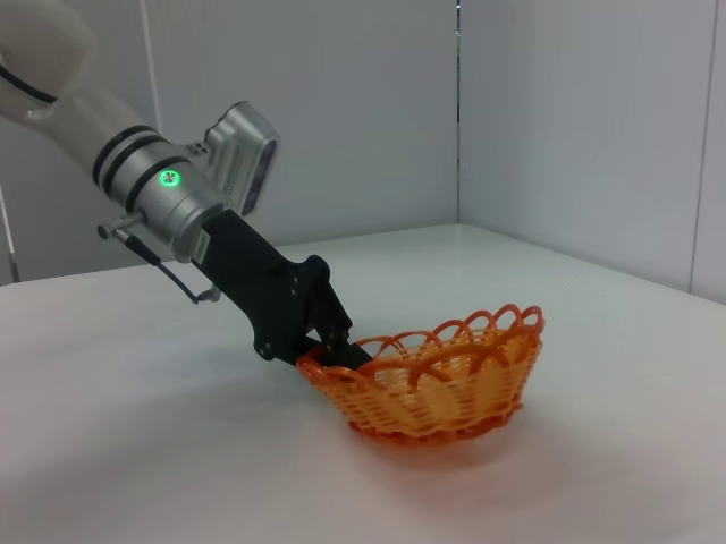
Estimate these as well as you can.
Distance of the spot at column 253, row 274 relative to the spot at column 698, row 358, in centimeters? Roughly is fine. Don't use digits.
thirty-one centimetres
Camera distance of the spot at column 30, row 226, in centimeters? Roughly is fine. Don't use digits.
one hundred centimetres
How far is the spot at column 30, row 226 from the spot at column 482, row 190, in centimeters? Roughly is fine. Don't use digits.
sixty-five centimetres
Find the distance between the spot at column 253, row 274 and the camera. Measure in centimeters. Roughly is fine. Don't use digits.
forty-one centimetres
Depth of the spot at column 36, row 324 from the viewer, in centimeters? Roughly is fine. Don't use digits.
sixty-one centimetres
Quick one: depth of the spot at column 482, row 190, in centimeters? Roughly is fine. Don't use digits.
eighty-nine centimetres
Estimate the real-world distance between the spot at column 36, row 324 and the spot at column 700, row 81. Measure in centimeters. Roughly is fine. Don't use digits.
sixty centimetres
